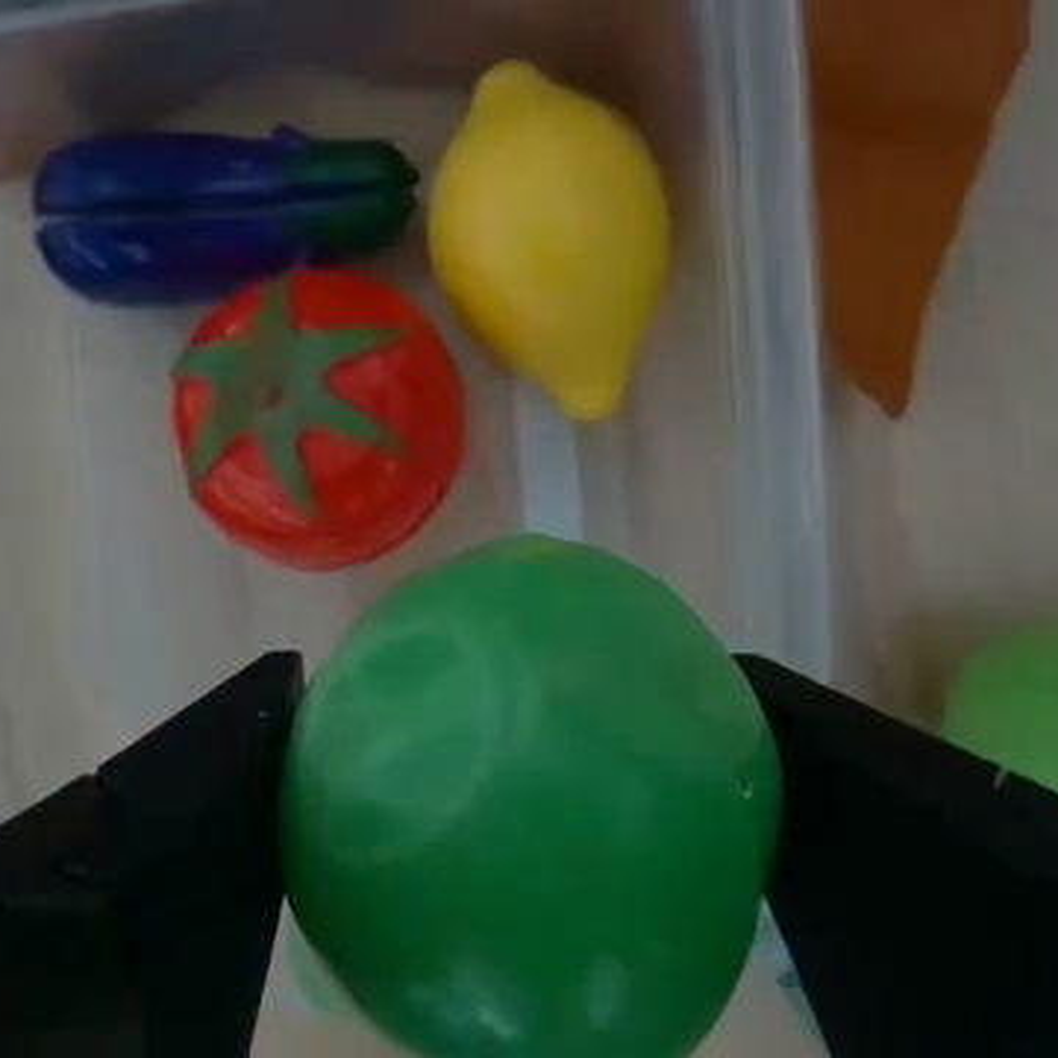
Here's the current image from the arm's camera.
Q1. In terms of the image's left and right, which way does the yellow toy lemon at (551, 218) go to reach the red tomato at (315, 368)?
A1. left

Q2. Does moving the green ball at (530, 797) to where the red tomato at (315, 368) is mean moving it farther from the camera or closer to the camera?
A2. farther

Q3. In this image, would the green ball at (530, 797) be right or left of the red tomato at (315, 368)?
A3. right

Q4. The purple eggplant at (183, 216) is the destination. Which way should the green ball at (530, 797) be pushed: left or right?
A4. left

